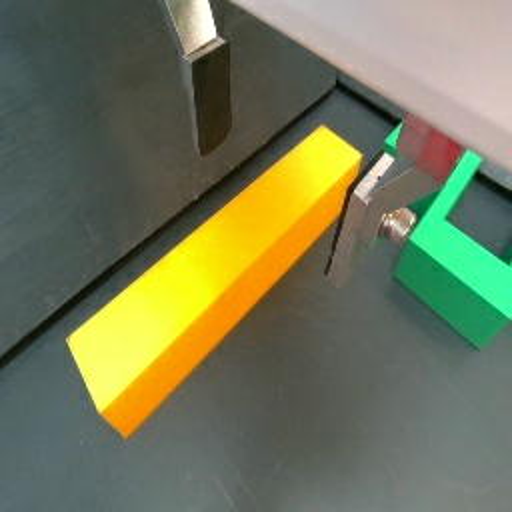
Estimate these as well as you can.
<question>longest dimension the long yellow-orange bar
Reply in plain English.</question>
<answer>In the real world, the longest dimension of the long yellow-orange bar is about 19.5cm.</answer>
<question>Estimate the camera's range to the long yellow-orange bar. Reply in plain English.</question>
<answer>The long yellow-orange bar is at a depth of 15.3cm.</answer>
